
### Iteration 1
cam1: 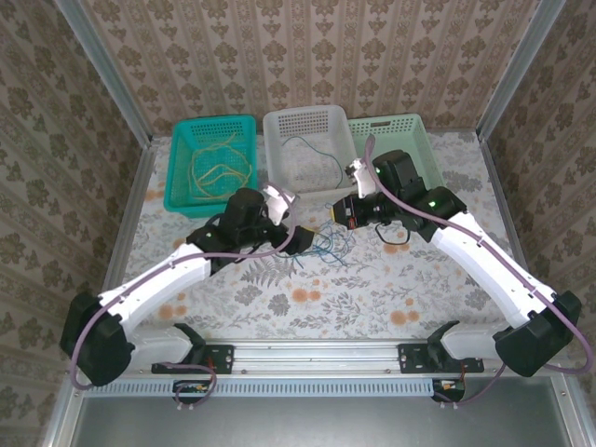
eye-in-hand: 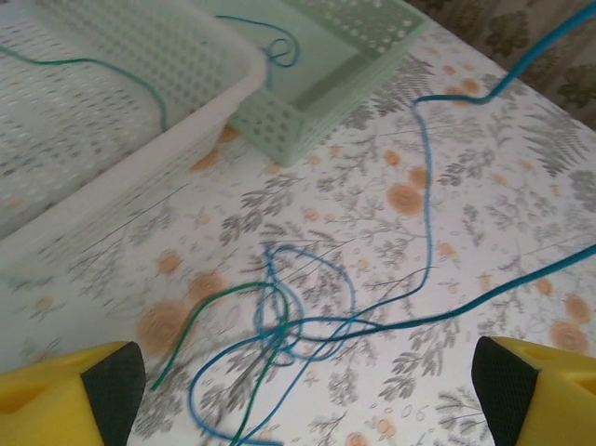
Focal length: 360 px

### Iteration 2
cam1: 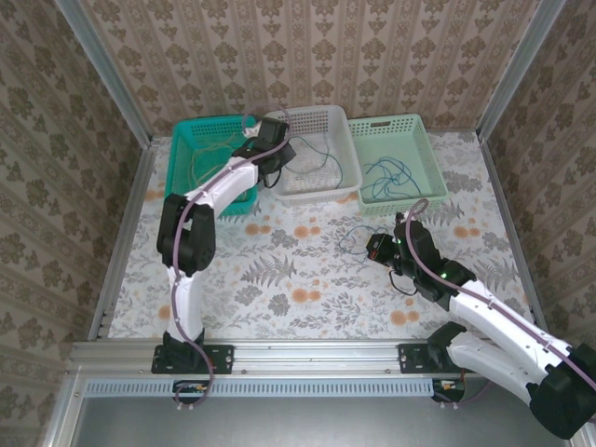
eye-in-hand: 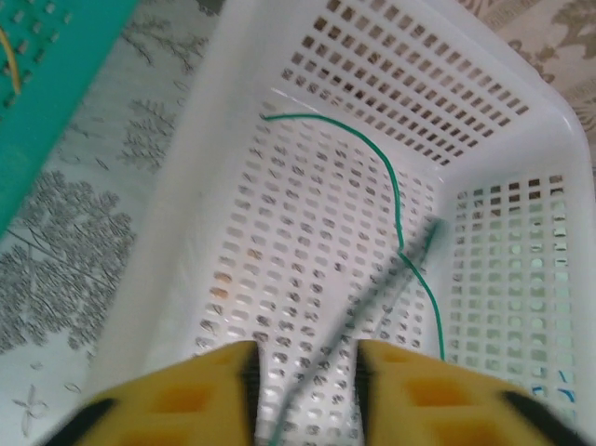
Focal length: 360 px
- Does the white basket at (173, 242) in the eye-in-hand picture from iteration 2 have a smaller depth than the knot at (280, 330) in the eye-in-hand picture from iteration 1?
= Yes.
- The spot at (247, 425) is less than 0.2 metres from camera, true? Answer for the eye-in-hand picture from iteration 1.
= No.
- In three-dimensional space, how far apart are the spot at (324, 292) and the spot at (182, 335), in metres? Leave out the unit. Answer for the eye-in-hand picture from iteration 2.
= 0.097
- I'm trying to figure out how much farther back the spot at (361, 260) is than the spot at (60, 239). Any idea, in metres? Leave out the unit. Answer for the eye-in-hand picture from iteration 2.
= 0.083
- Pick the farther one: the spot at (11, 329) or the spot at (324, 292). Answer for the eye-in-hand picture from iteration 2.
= spot at (324, 292)
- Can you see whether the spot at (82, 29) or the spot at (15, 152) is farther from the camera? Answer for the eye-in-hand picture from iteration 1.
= spot at (82, 29)
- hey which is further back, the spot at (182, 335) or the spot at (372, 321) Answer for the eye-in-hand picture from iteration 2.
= spot at (372, 321)
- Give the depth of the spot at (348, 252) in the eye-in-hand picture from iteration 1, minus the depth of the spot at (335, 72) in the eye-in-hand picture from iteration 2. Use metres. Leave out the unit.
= 0.090
